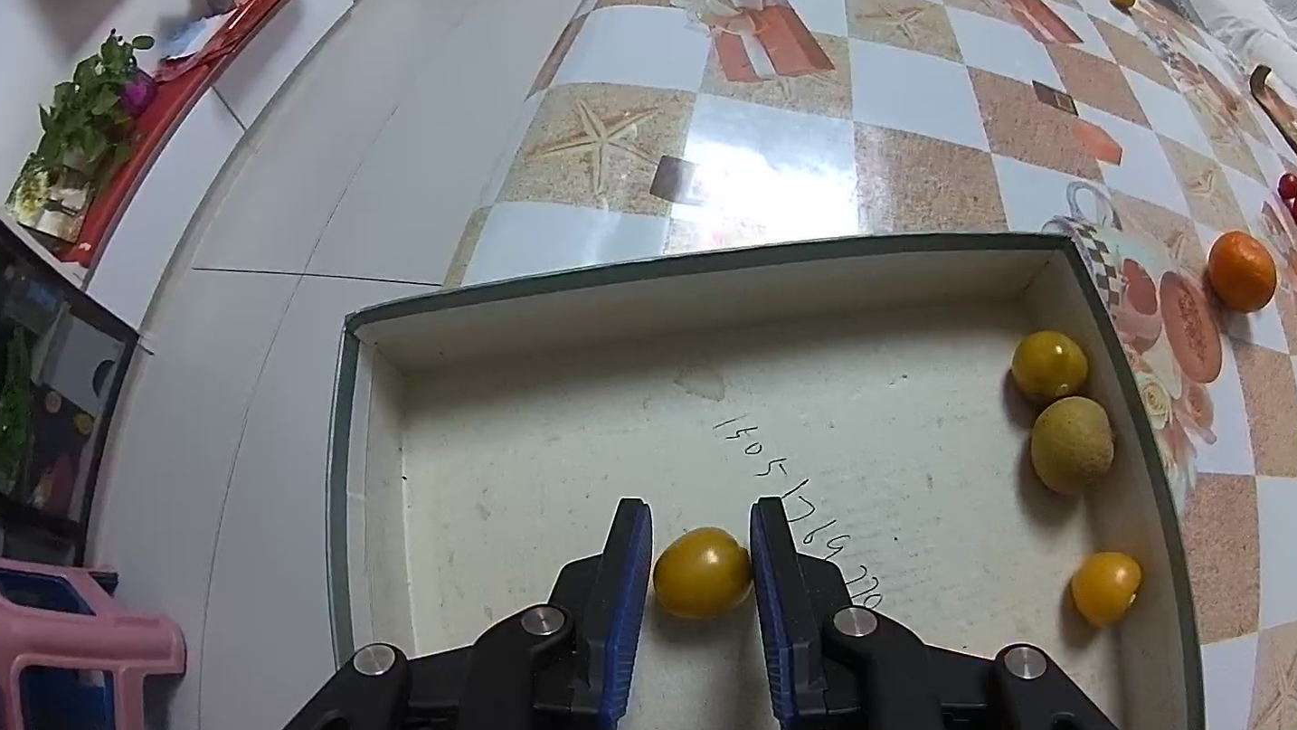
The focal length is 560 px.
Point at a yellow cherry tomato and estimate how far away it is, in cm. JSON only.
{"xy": [704, 572], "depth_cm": 11.2}
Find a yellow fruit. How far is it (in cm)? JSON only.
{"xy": [1070, 445], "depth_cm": 12.7}
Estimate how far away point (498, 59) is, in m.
1.07
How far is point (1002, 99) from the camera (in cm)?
21.7
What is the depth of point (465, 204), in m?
0.91
